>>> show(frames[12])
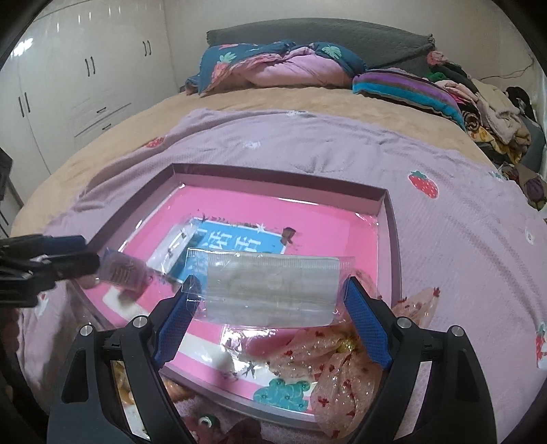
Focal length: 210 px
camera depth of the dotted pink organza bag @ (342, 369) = 4 inches.
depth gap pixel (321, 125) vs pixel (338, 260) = 13 inches.
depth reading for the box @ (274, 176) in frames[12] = 10 inches.
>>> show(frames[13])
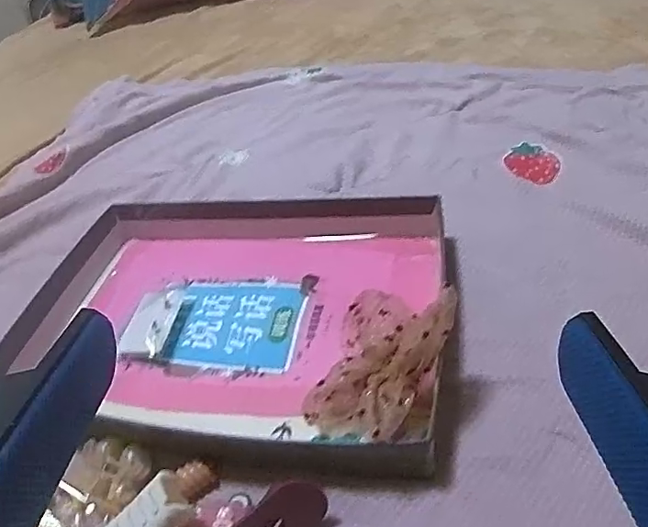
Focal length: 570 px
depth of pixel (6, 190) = 23 inches.
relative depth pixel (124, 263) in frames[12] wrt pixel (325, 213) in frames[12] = -3 inches.
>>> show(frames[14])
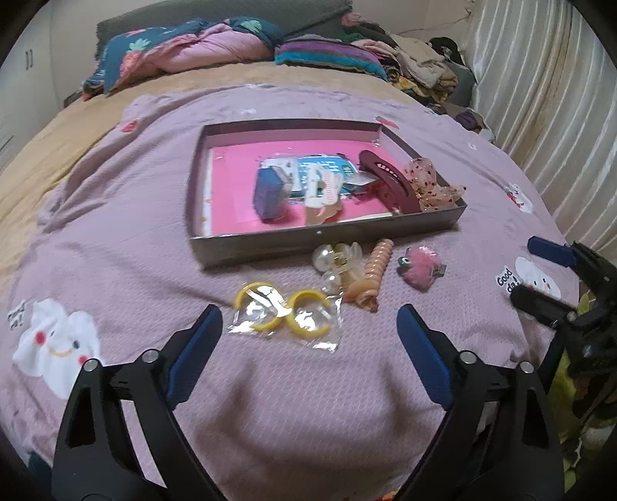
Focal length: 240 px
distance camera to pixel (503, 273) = 9 inches.
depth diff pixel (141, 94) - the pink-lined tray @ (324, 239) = 16 inches.
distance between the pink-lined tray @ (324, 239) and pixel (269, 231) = 2 inches.
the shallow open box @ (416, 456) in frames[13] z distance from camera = 11 inches.
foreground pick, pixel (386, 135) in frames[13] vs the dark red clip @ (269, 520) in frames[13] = The dark red clip @ (269, 520) in frames[13].
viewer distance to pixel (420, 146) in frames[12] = 15 inches.
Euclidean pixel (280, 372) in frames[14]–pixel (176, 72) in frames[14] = 52 inches.
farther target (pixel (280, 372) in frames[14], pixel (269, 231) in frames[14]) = Pixel (269, 231) in frames[14].
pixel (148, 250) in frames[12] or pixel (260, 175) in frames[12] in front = Pixel (148, 250) in frames[12].
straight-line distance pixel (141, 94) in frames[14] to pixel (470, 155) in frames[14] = 44 inches.
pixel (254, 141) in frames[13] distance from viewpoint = 24 inches.
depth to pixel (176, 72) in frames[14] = 32 inches.
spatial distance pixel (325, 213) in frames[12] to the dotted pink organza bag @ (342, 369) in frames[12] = 7 inches.
